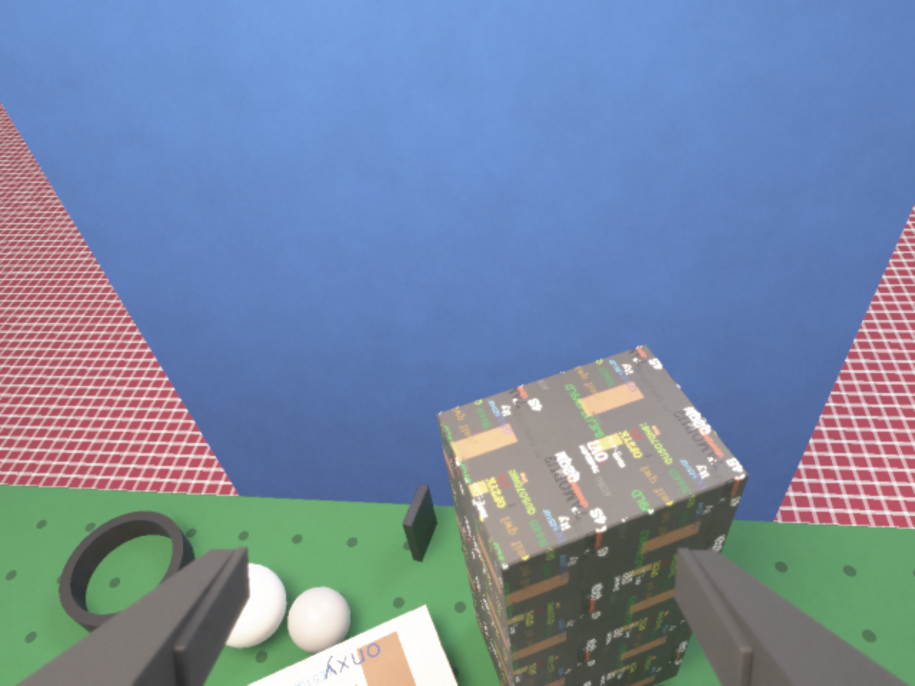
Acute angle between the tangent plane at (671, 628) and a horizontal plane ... 90 degrees
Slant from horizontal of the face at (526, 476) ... 0 degrees
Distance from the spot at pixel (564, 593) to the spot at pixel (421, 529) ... 8.6 inches
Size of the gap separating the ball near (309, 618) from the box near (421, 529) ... 2.3 inches
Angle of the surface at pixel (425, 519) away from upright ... 0 degrees
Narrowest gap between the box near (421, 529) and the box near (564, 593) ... 2.4 inches
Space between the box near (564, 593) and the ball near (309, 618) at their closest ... 3.4 inches
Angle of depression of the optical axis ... 45 degrees
